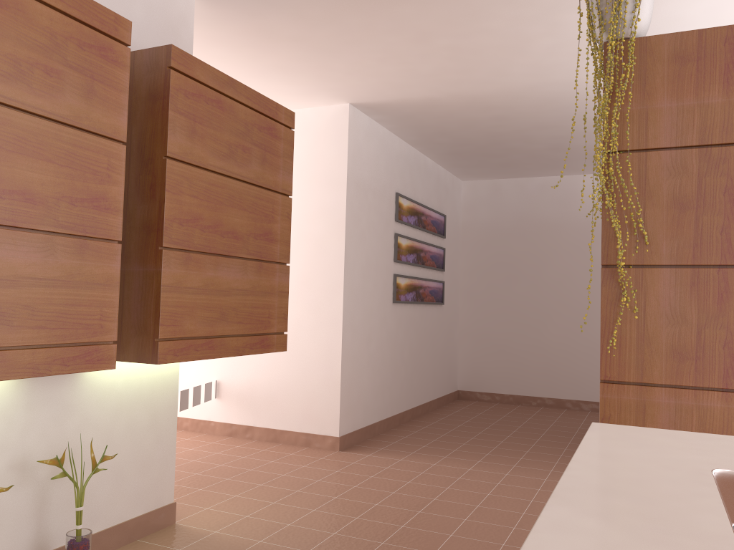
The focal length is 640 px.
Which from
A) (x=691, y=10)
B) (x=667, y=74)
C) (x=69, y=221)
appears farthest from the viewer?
(x=691, y=10)

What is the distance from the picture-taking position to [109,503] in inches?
102

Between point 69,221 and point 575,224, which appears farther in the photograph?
point 575,224

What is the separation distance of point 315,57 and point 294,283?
166cm

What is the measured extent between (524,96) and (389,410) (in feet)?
8.94

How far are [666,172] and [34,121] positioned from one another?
2.01 meters

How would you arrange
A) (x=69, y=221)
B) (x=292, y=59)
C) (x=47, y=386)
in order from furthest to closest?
(x=292, y=59)
(x=47, y=386)
(x=69, y=221)

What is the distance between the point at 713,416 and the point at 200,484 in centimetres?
267

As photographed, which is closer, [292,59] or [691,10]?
[691,10]

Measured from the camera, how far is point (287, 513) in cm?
313

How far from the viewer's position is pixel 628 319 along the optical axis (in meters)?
2.17

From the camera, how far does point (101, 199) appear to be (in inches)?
82.2

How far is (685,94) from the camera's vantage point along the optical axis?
7.02ft

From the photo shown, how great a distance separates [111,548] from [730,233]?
2611 mm

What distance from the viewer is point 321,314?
182 inches

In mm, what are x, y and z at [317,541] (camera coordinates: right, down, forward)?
(-215, 1167, 2777)

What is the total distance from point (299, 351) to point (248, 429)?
73cm

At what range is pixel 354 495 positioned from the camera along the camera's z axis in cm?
347

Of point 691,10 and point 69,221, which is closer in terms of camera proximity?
point 69,221

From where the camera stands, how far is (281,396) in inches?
186

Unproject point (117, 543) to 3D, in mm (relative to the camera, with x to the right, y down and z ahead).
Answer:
(-1034, 1112, 2632)

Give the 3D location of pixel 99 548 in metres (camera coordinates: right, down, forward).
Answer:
(-1.07, 1.10, 2.55)

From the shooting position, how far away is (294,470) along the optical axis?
3.95 meters
